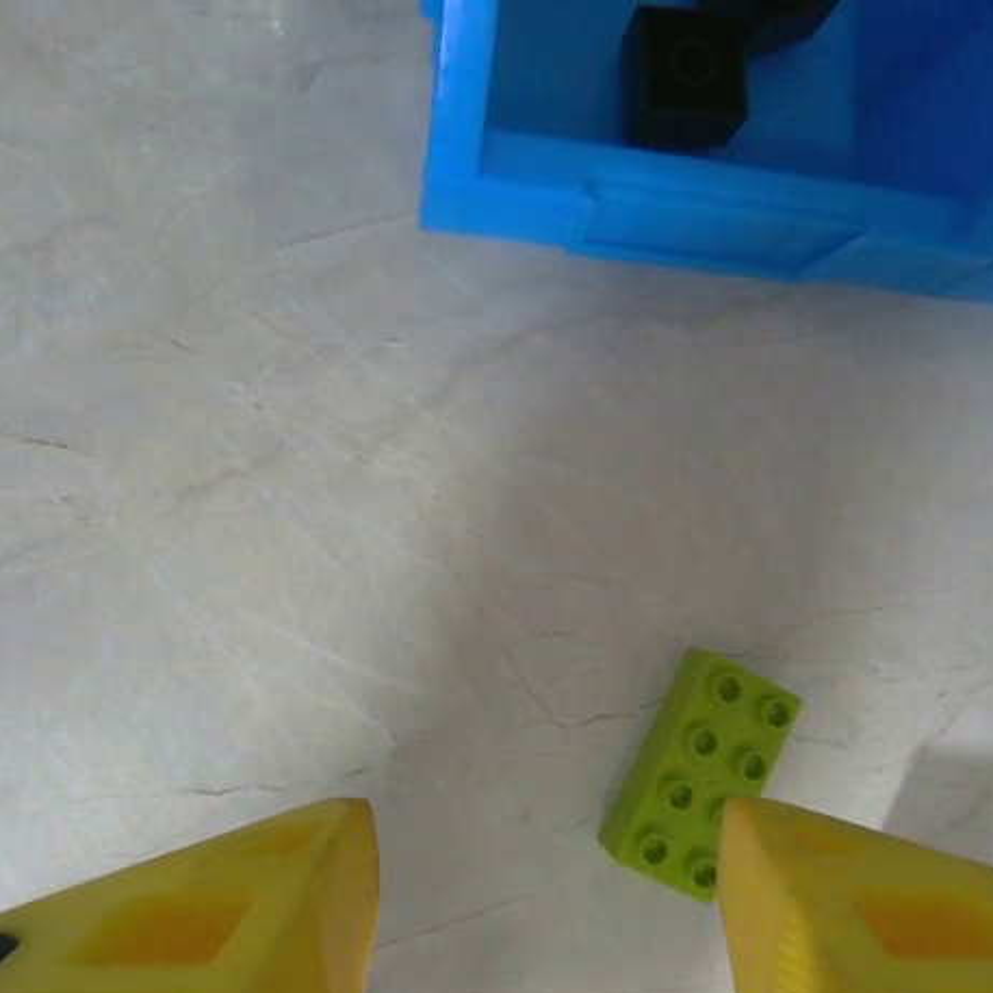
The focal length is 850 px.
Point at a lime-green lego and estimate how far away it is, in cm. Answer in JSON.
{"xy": [723, 720], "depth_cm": 23.8}
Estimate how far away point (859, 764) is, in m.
0.27
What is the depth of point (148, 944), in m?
0.07
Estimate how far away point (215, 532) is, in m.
0.23
